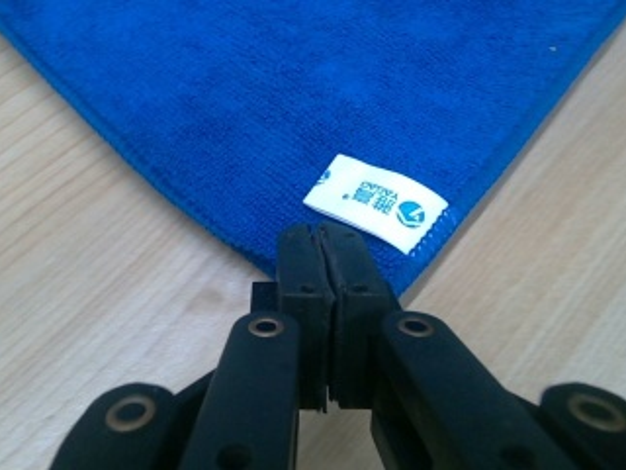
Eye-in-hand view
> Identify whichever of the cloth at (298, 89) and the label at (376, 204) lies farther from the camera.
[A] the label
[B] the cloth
B
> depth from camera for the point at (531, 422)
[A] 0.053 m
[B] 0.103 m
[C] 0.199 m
A
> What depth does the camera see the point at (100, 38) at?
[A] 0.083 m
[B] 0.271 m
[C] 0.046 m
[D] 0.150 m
D
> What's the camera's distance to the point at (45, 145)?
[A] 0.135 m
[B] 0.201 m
A
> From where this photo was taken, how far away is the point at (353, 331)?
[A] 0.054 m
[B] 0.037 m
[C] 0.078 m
C
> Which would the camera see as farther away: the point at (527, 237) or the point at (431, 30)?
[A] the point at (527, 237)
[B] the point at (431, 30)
B
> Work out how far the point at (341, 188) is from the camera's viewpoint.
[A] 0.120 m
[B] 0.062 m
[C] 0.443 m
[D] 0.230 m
A
